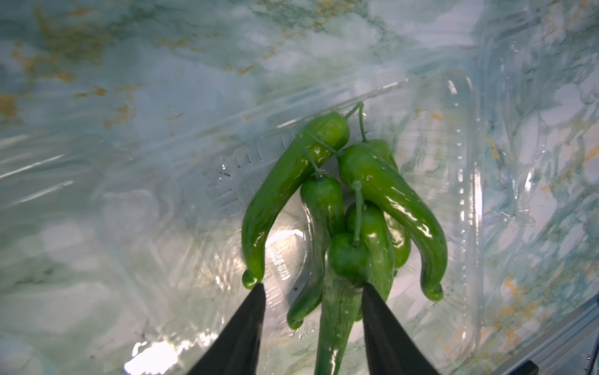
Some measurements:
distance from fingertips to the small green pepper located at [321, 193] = 0.045 metres
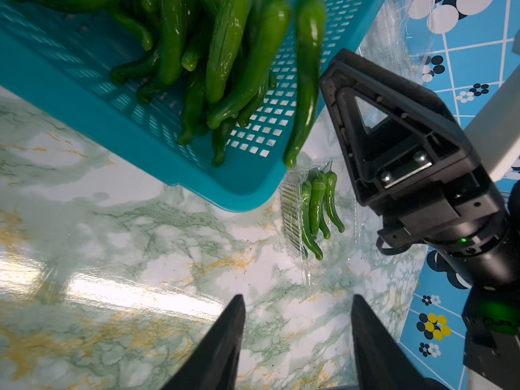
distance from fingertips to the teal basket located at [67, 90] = 0.134 metres
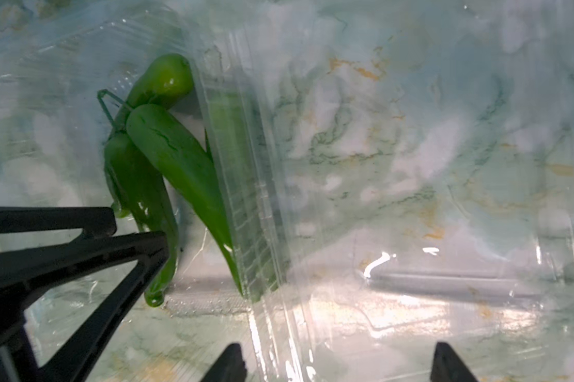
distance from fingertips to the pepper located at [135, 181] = 0.135 metres
